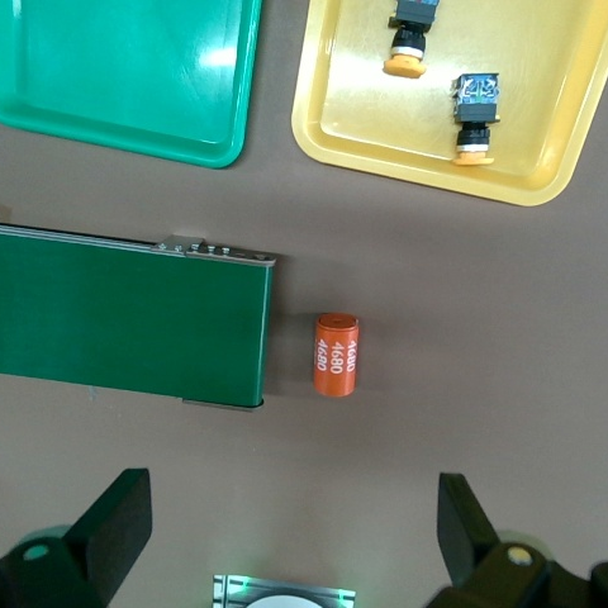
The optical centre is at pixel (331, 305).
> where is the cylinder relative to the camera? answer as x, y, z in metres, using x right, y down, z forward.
(0.006, 0.023, 0.505)
